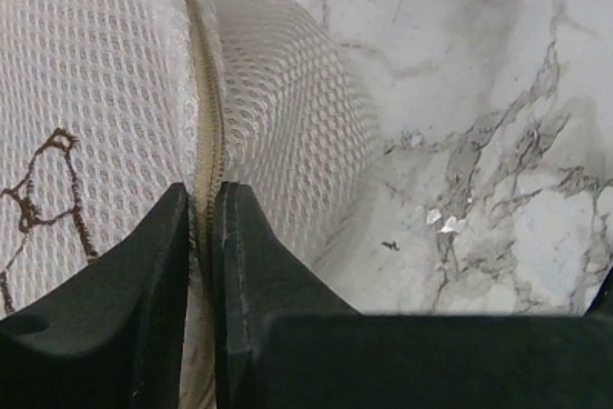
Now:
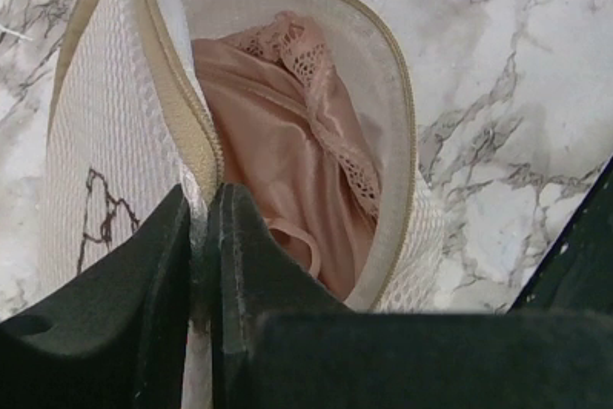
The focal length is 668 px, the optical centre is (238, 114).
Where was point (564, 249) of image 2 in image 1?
out of view
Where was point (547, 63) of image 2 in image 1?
[593, 49]
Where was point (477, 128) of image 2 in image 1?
[518, 130]
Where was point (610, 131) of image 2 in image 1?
out of view
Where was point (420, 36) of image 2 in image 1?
[445, 31]
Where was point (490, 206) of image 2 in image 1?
[541, 219]
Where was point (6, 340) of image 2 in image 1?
on the gripper
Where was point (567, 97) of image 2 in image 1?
out of view
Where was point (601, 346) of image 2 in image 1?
on the gripper
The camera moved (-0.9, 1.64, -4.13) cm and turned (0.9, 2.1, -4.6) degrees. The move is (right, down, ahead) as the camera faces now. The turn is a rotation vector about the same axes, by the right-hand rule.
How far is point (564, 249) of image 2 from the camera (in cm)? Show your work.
Same point in image 1: out of view, so can't triangulate
Estimated depth ≈ 36.7 cm
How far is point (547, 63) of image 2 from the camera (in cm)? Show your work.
Same point in image 1: (593, 49)
Lens distortion: small
With the camera's turn undone = (593, 49) rotated by (-0.9, -2.1, 4.6) degrees = (565, 88)
Disparity in y = 88 - 63 = 25 px
Pixels from centre = 88 - 114 = -26 px
Depth = (focal length * move down - pixels from centre * move ahead) / disparity = (668 * 1.64 - (-26) * (-4.13)) / 25 = (1095.52 - 107.38) / 25 = 988.14 / 25 = 39.5 cm
